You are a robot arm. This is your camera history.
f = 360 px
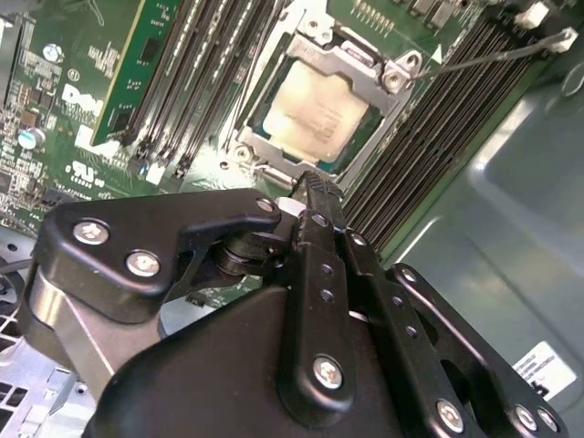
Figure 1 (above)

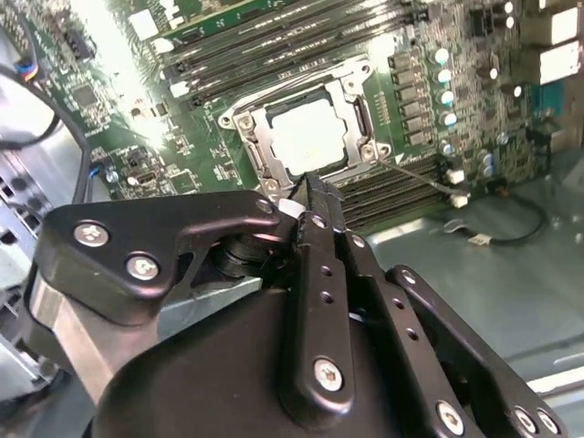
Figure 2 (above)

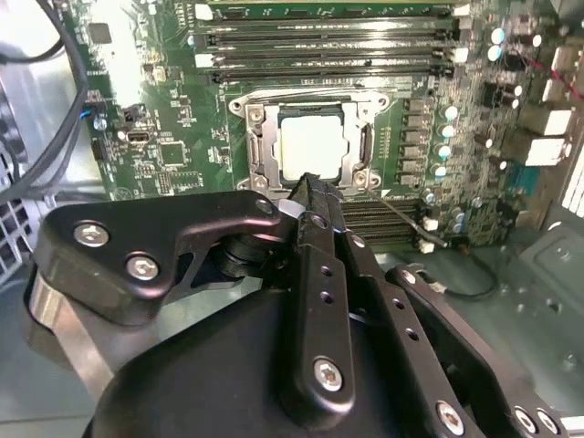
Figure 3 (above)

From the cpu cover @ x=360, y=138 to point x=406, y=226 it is 3.3 in.
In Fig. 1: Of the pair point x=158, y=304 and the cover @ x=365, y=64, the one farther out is the cover @ x=365, y=64.
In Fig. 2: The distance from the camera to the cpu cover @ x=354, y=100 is 9.1 in.
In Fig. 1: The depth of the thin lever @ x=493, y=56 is 6.9 in.
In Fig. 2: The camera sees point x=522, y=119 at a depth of 9.7 in.
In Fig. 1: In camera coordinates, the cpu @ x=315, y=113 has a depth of 7.0 in.
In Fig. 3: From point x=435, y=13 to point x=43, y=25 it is 9.1 in.
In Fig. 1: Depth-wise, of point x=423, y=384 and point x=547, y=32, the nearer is point x=423, y=384.
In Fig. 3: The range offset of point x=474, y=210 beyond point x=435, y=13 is 2.7 in.
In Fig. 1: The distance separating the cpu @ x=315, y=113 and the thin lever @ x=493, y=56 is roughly 3.6 in.
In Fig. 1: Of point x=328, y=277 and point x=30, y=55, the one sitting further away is point x=30, y=55.
